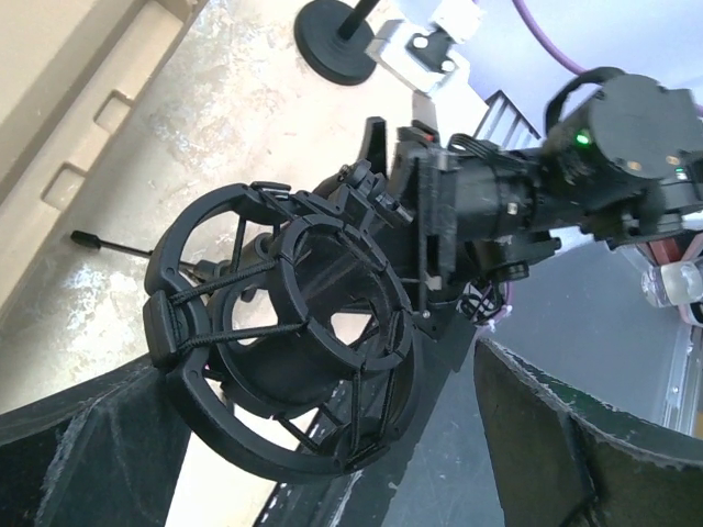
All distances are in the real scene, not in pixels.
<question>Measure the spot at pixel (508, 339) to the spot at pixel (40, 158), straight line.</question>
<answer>Looks like 531 mm.</answer>
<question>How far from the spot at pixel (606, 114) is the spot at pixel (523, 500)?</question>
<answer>Around 200 mm.</answer>
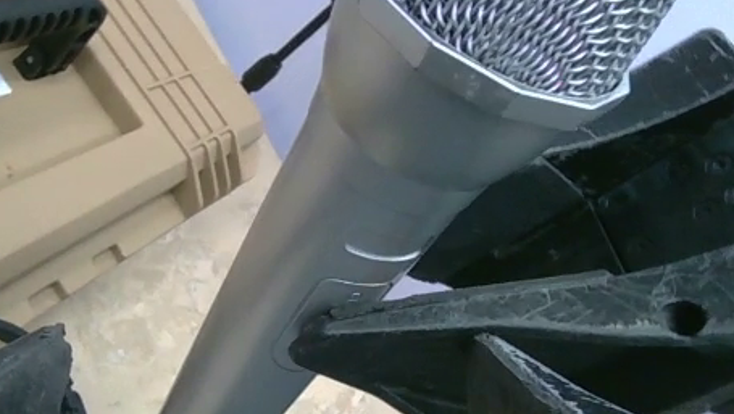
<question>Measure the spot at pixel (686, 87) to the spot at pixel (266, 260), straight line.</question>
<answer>Looks like 113 mm.</answer>
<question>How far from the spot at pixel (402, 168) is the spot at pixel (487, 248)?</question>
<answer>Around 93 mm.</answer>
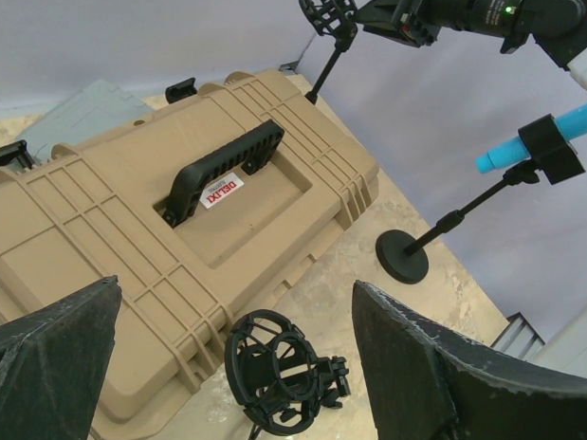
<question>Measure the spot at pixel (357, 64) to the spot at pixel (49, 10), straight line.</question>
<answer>Looks like 619 mm.</answer>
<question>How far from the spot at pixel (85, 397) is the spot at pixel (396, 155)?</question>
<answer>Around 882 mm.</answer>
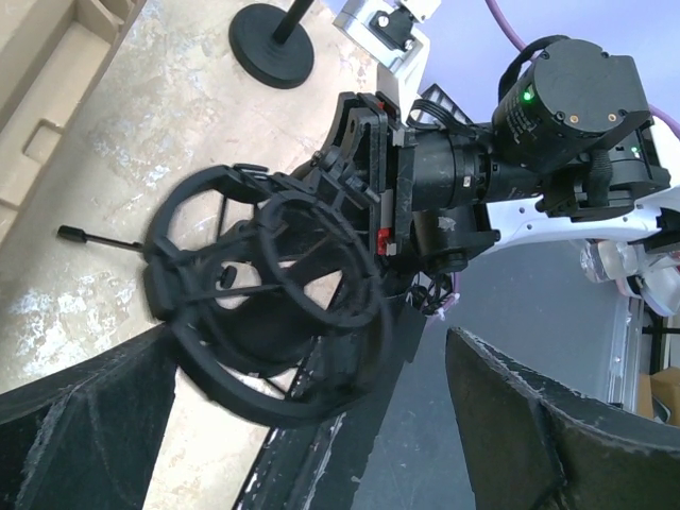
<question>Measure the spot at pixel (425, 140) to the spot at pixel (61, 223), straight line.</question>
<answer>Looks like 317 mm.</answer>
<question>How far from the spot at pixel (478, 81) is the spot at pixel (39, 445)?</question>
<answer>Around 727 mm.</answer>
